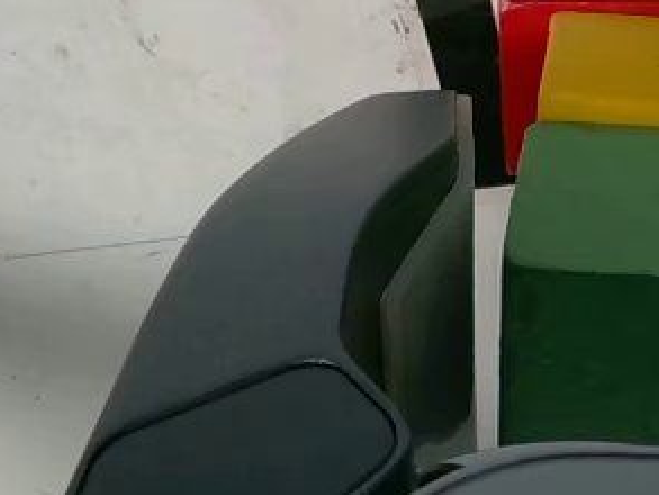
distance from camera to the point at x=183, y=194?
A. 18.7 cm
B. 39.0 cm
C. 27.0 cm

C.

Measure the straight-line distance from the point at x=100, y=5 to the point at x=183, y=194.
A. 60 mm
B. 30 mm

A.

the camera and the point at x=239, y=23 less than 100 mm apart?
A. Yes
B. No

B.

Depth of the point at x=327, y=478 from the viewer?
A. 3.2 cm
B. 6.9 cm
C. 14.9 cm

B.

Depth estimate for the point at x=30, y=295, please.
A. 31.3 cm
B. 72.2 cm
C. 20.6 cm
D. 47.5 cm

A.

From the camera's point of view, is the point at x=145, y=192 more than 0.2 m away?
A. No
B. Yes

B.

